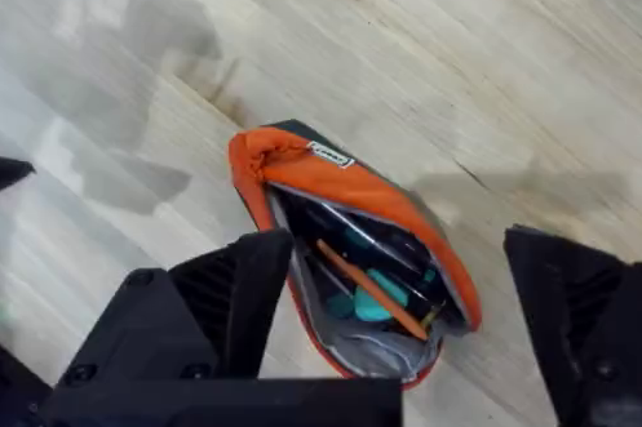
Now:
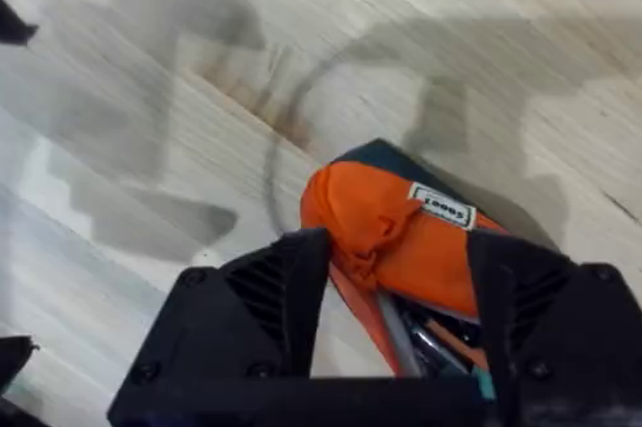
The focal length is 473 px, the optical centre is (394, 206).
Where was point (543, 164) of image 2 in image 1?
[410, 139]
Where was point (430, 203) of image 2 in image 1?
[320, 151]
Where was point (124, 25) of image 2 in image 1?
[129, 42]
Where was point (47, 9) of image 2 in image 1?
[79, 31]
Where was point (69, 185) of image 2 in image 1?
[71, 152]
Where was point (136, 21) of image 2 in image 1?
[137, 39]
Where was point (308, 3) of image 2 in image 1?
[252, 30]
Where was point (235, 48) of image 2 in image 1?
[201, 57]
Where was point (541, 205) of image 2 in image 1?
[412, 171]
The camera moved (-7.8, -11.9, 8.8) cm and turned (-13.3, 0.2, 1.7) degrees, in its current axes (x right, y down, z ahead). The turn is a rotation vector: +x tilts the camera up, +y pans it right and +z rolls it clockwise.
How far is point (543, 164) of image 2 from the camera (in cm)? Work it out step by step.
In image 1: (410, 139)
Lens distortion: small
Corrected for the turn = (410, 139) rotated by (13.3, -0.2, -1.7) degrees = (405, 21)
Shift in y = 21 − 164 = -143 px
Pixels from centre = 21 − 206 = -185 px
Depth = (focal length × move down − pixels from centre × move ahead) ÷ shift = (473 × (-11.9) − (-185) × 8.8) ÷ (-143) = (-5628.7 − (-1628)) ÷ (-143) = -4000.7 ÷ (-143) = 28.0 cm
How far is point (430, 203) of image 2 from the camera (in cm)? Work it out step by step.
In image 1: (320, 151)
Lens distortion: small
Corrected for the turn = (320, 151) rotated by (13.3, -0.2, -1.7) degrees = (311, 37)
Shift in y = 37 − 203 = -166 px
Pixels from centre = 37 − 206 = -169 px
Depth = (focal length × move down − pixels from centre × move ahead) ÷ shift = (473 × (-11.9) − (-169) × 8.8) ÷ (-166) = (-5628.7 − (-1487.2)) ÷ (-166) = -4141.5 ÷ (-166) = 24.9 cm
